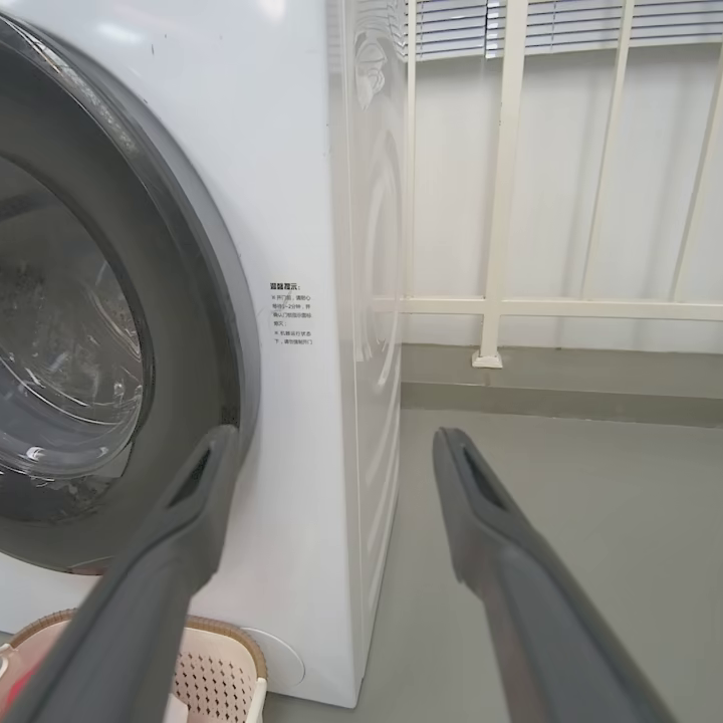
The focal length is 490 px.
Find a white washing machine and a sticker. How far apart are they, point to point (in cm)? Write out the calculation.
White washing machine: at (67, 187), depth ~ 33.6 cm
Sticker: at (291, 299), depth ~ 34.9 cm
Offset across the image ~ 17.1 cm
Depth offset = 34.9 - 33.6 = 1.3 cm
Total distance = sqrt(offset across the image**2 + depth offset**2) = sqrt(17.1**2 + 1.3**2) = 17.1 cm
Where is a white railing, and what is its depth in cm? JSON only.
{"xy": [492, 307], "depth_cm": 110.6}
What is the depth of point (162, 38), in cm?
30.4
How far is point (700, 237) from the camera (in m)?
1.049
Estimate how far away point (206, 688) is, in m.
0.510
